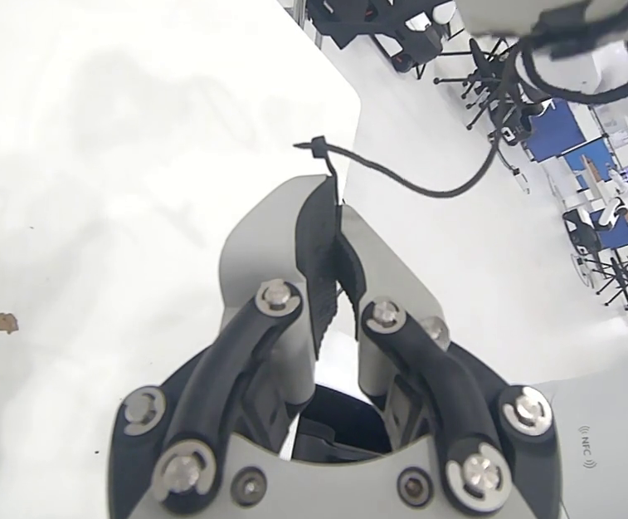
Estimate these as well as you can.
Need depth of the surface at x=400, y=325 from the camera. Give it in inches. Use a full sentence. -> The camera is separated from the surface at x=400, y=325 by 3 in.
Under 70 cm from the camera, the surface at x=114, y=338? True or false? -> True.
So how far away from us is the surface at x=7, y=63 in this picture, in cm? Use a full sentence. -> The range from the camera to the surface at x=7, y=63 is 28 cm.
